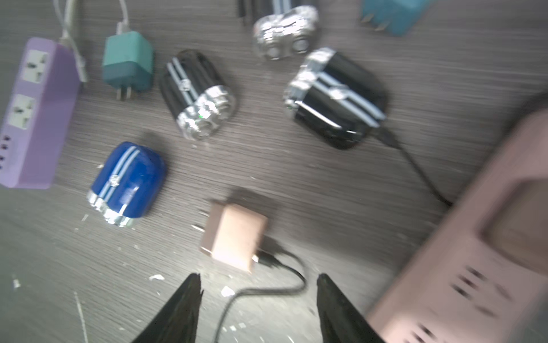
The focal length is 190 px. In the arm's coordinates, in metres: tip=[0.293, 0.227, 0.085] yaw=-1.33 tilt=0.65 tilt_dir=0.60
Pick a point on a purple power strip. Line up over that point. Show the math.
Purple power strip: at (42, 100)
Where the gripper would land: (287, 248)
Gap right in the image ~ -0.261 m
Gap up in the image ~ 0.137 m
Image right, in the arm's axes = (cos(yaw), sin(yaw)) = (cos(-1.33), sin(-1.33)) = (0.238, -0.971)
Image up, in the arm's axes = (-sin(yaw), cos(yaw)) = (0.971, 0.238)
Move = gap right * image right + gap up * image up = -0.261 * (0.238, -0.971) + 0.137 * (0.971, 0.238) = (0.071, 0.286) m
Target = tip + move = (0.293, 0.227) + (0.071, 0.286) = (0.364, 0.513) m
Length of the move = sqrt(0.071**2 + 0.286**2) = 0.295 m
Already lined up (within 0.02 m)? 0.295 >= 0.02, so no
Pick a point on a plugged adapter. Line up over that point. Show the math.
Plugged adapter: at (235, 227)
Where the gripper would land: (287, 248)
Gap right in the image ~ -0.034 m
Gap up in the image ~ 0.019 m
Image right, in the arm's axes = (cos(yaw), sin(yaw)) = (cos(-1.33), sin(-1.33)) = (0.238, -0.971)
Image up, in the arm's axes = (-sin(yaw), cos(yaw)) = (0.971, 0.238)
Move = gap right * image right + gap up * image up = -0.034 * (0.238, -0.971) + 0.019 * (0.971, 0.238) = (0.010, 0.038) m
Target = tip + move = (0.293, 0.227) + (0.010, 0.038) = (0.303, 0.265) m
Length of the move = sqrt(0.010**2 + 0.038**2) = 0.039 m
Already lined up (within 0.02 m)? 0.039 >= 0.02, so no
